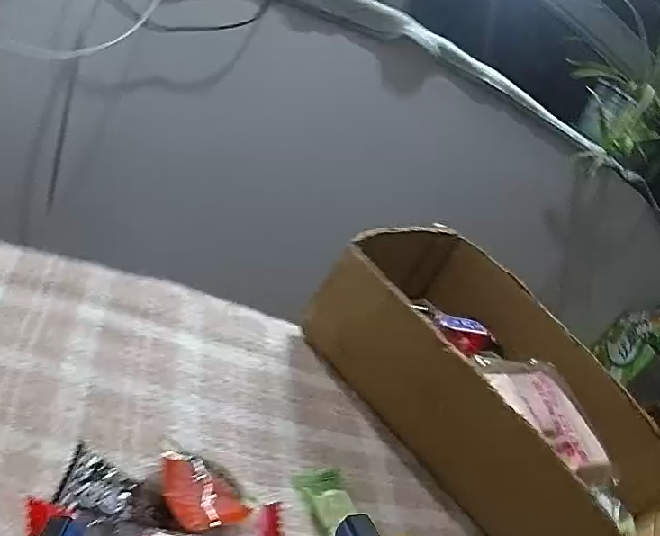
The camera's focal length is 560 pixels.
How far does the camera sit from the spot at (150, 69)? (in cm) Roughly 57.4 cm.
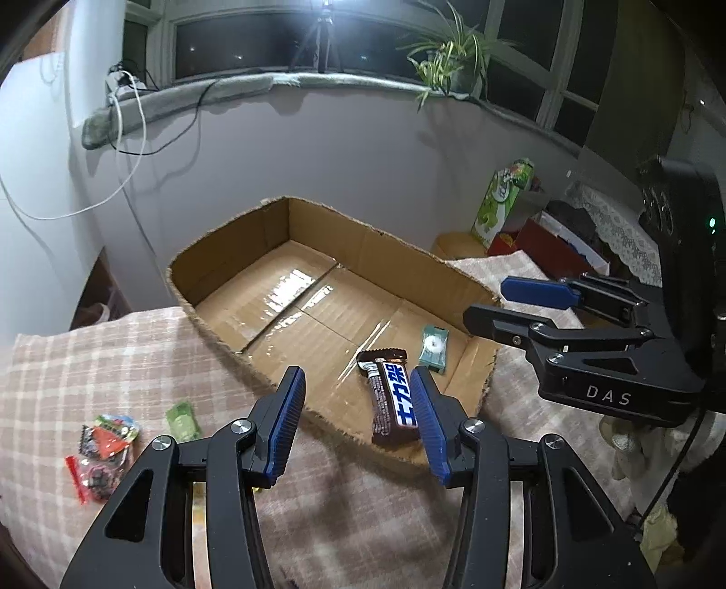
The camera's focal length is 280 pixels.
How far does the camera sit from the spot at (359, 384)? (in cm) Roughly 21.5 cm.
